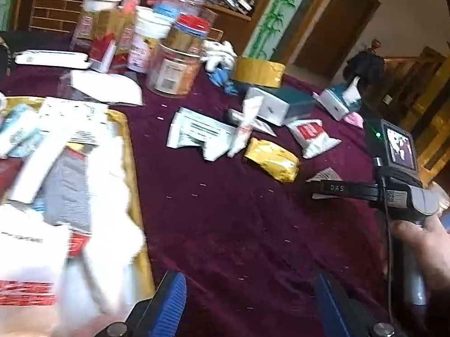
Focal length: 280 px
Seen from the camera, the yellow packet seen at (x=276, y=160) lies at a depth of 0.38 metres.
